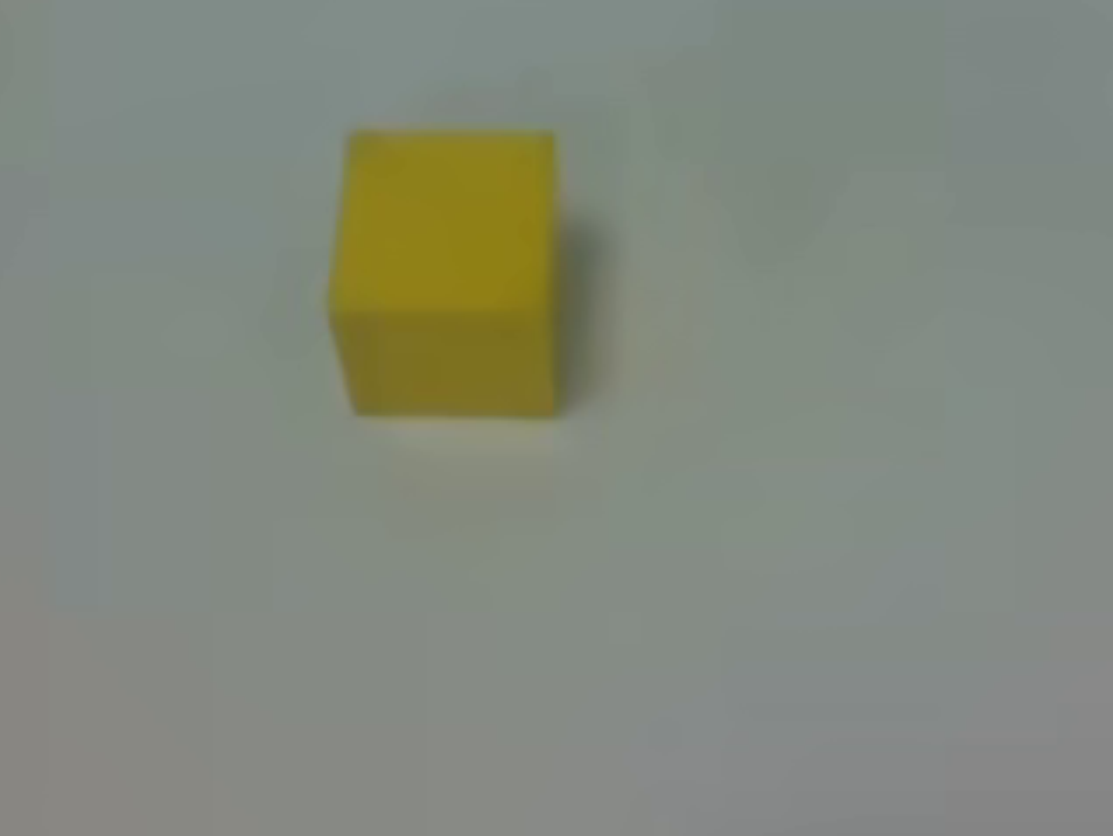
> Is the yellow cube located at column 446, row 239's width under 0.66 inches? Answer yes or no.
No
